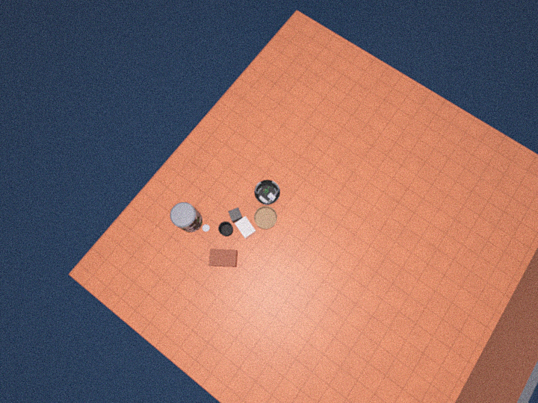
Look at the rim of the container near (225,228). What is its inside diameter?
about 4.0 centimetres
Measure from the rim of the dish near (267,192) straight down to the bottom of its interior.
about 2.3 centimetres
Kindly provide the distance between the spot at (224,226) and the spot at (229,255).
about 10.3 centimetres
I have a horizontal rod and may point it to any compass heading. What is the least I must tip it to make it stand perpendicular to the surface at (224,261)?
about 89°
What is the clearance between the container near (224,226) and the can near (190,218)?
about 6.0 centimetres
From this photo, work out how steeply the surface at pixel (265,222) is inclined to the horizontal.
about 0°
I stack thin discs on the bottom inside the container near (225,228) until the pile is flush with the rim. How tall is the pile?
about 4.1 centimetres
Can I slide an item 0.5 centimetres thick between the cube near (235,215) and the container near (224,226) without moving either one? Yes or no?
yes
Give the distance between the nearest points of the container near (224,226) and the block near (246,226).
about 1.0 centimetres
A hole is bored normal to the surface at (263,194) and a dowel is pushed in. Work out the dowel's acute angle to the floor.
about 89°
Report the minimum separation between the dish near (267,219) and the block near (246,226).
about 1.4 centimetres
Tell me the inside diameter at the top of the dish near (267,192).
about 8.1 centimetres
